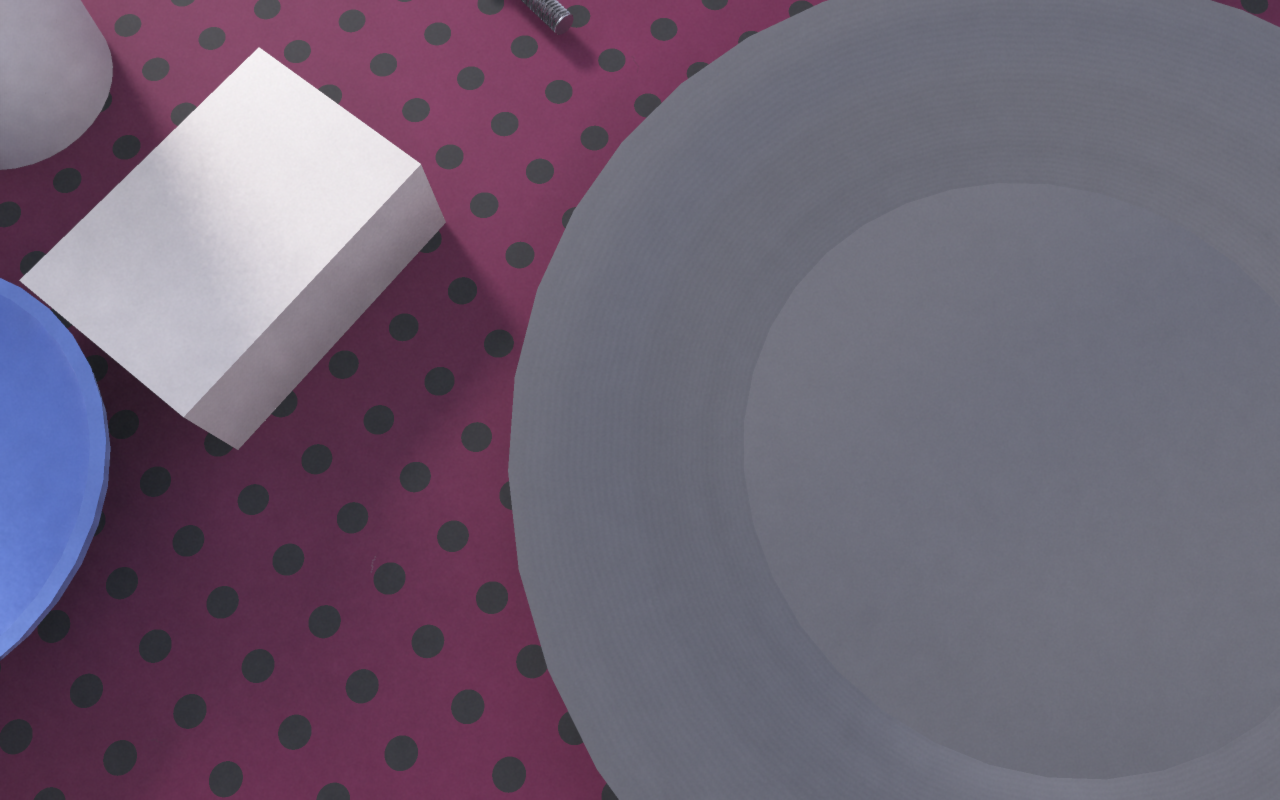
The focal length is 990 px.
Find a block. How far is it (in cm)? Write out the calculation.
Location: (241, 247)
Edges: (126, 368), (355, 117)
Apparent size = √((355 − 126)² + (368 − 117)²) = 340 px
Physical size ≈ 6.8 cm
Distance = focal length × physical size / apparent size = 990 × 6.8 / 340 = 19.8 cm
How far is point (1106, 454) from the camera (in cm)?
20.7
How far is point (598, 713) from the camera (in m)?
0.181
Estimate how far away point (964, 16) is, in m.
0.225
